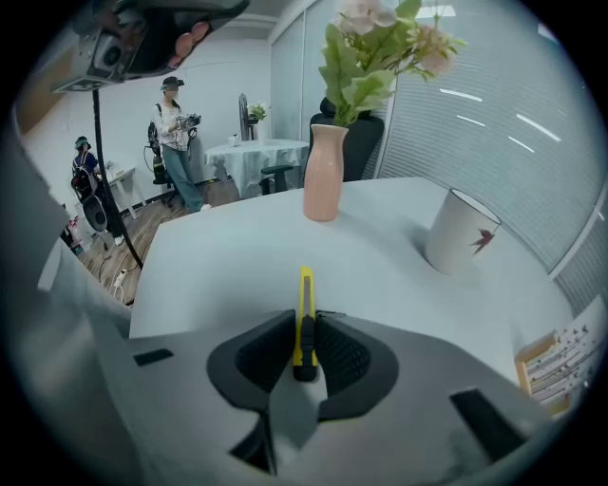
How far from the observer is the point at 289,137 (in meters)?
1.675

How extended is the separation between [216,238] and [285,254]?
4.13 inches

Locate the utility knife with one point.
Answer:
(304, 314)

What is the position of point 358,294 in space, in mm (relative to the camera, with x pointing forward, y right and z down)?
(132, 54, 54)

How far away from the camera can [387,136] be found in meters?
0.668

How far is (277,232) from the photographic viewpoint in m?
0.199

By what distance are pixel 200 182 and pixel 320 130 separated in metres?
3.080

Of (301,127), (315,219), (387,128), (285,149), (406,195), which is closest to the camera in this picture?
(315,219)

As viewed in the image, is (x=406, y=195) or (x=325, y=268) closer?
(x=325, y=268)

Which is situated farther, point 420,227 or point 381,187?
point 381,187

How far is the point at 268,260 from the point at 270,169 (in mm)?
852

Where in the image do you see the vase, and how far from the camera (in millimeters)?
[323,176], 178 millimeters

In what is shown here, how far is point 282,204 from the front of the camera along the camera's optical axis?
0.850 feet

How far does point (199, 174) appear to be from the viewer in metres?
2.203

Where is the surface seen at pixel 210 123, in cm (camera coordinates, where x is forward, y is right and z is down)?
(175.0, -157.8, -196.8)

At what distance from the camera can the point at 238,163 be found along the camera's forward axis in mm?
880

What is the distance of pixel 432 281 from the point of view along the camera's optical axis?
0.460ft

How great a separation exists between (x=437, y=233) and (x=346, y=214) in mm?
142

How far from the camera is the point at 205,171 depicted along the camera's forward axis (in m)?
2.223
